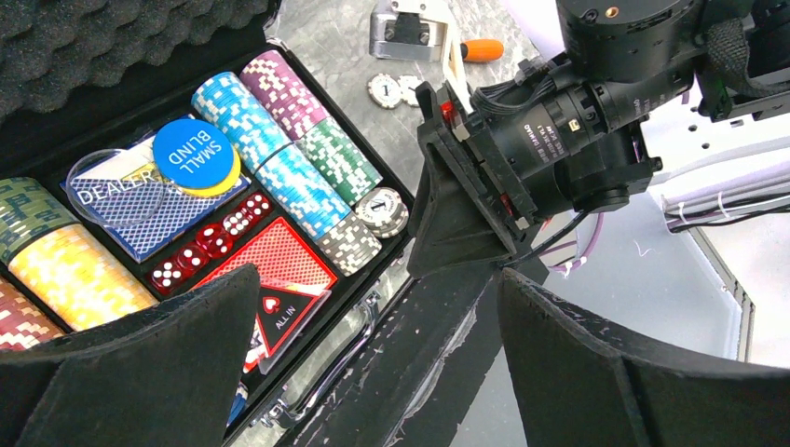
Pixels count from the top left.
gripper to the orange-handled screwdriver: go left or go right? Answer: Right!
How far off are the gripper fingertips from the blue disc at column 193, row 151? Answer: Roughly 190mm.
